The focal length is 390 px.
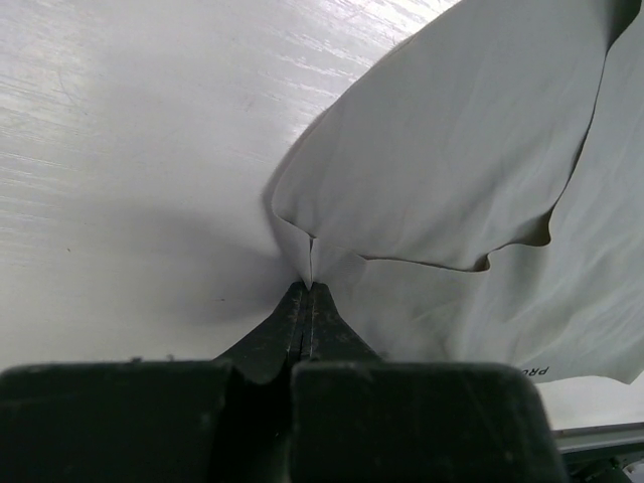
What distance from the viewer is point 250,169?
0.114 metres

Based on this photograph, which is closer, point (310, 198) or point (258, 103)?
point (258, 103)

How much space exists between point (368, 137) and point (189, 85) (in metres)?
0.053

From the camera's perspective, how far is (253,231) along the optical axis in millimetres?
127

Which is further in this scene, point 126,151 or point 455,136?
point 455,136

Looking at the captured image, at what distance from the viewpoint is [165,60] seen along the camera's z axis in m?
0.092

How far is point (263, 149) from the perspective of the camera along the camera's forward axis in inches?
4.40

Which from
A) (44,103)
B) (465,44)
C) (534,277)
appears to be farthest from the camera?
(534,277)

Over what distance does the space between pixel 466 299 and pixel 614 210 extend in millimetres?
80

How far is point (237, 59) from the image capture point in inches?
3.79

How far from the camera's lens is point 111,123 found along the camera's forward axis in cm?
9.6

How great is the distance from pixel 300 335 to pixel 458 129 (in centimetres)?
8.6

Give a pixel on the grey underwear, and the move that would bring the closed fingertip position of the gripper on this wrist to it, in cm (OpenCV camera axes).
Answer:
(453, 151), offset (5.0, -4.9, -1.5)

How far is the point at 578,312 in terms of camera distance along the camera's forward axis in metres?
0.228

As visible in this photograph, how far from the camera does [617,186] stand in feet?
0.566

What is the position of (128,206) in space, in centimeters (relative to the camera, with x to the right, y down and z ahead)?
(-5.5, -1.1, 11.0)

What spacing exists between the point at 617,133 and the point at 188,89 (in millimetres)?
159

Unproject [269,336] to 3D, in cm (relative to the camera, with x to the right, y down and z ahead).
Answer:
(-1.3, 2.1, 9.1)
